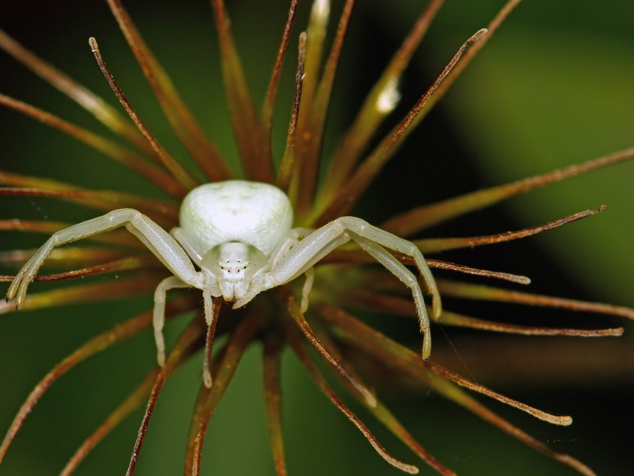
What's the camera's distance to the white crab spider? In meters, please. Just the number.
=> 0.056
